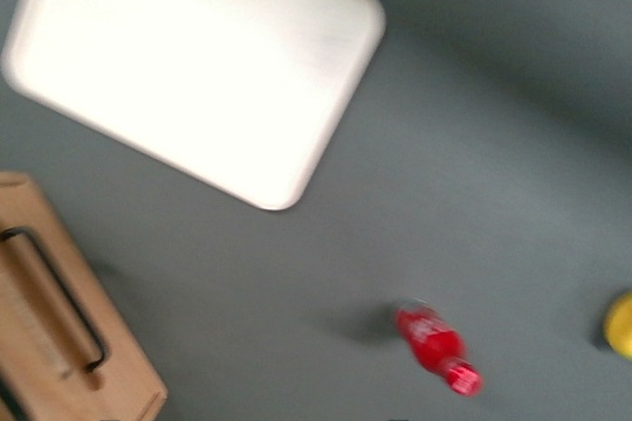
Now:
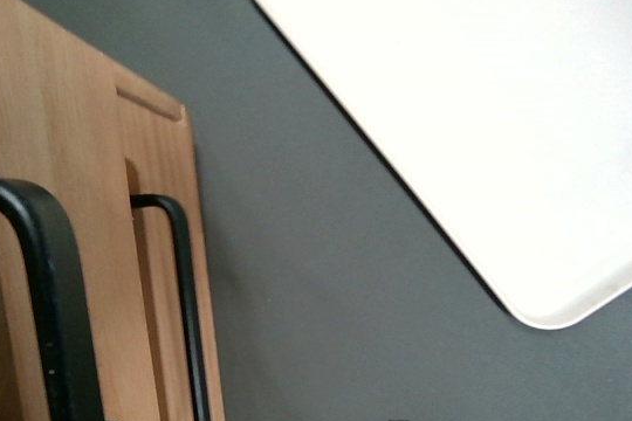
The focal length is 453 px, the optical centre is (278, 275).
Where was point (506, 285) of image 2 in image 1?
[258, 195]
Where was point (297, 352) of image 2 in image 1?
[165, 289]
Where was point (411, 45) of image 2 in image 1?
[137, 81]
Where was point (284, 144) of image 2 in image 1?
[96, 169]
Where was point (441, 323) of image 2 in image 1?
[236, 233]
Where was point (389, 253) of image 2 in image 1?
[186, 206]
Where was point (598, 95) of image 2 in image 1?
[251, 67]
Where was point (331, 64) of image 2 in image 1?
[99, 112]
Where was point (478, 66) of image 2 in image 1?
[179, 78]
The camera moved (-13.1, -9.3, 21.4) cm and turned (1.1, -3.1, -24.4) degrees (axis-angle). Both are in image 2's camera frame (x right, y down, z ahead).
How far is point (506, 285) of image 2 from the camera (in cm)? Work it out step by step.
In image 1: (258, 195)
Lens distortion: small
With the camera's turn undone = (258, 195) rotated by (-1.1, 3.1, 24.4) degrees = (315, 208)
Shift in x = 315 - 506 = -191 px
Pixels from centre = 315 - 278 = 37 px
Depth = (focal length * move right - pixels from centre * move ahead) / shift = (453 * (-13.1) - 37 * 21.4) / (-191) = (-5934.3 - 791.8) / (-191) = -6726.1 / (-191) = 35.2 cm
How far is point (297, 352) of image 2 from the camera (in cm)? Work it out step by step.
In image 1: (165, 289)
Lens distortion: small
With the camera's turn undone = (165, 289) rotated by (-1.1, 3.1, 24.4) degrees = (192, 255)
Shift in x = 192 - 297 = -105 px
Pixels from centre = 192 - 278 = -86 px
Depth = (focal length * move right - pixels from centre * move ahead) / shift = (453 * (-13.1) - (-86) * 21.4) / (-105) = (-5934.3 - (-1840.4)) / (-105) = -4093.9 / (-105) = 39.0 cm
